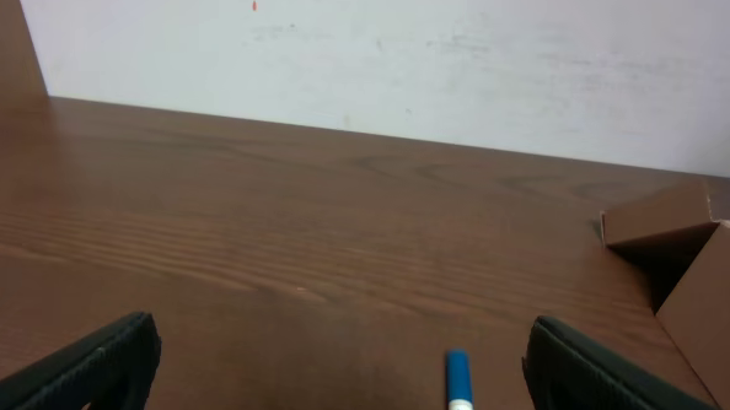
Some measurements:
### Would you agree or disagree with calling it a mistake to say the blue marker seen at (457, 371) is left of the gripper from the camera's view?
Agree.

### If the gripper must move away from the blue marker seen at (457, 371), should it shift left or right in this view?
Left.

